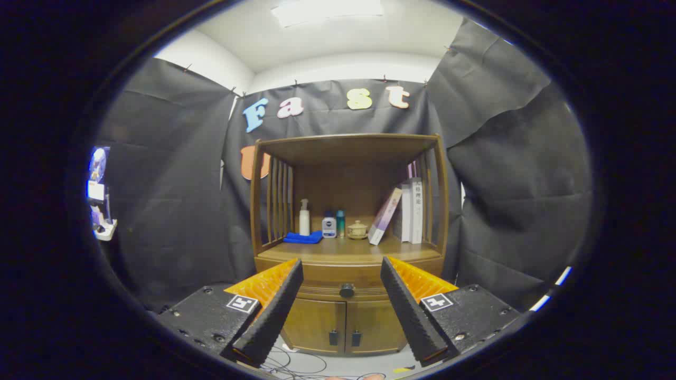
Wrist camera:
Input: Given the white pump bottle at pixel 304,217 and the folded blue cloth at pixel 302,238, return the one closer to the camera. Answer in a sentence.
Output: Out of the white pump bottle at pixel 304,217 and the folded blue cloth at pixel 302,238, closest to the camera is the folded blue cloth.
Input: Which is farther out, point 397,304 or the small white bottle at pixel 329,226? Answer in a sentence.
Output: In this photo, of point 397,304 and the small white bottle at pixel 329,226, the more distant one is the small white bottle at pixel 329,226.
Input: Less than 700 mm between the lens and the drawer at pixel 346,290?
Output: Yes.
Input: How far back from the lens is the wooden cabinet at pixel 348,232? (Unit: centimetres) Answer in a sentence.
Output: The z-distance from the camera to the wooden cabinet at pixel 348,232 is 67.5 cm.
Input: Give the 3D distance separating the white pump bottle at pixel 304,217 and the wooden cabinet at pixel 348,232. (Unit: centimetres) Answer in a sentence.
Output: The 3D distance between the white pump bottle at pixel 304,217 and the wooden cabinet at pixel 348,232 comes to 19.8 cm.
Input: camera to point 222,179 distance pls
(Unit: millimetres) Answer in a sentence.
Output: The distance from the camera to point 222,179 is 1037 mm.
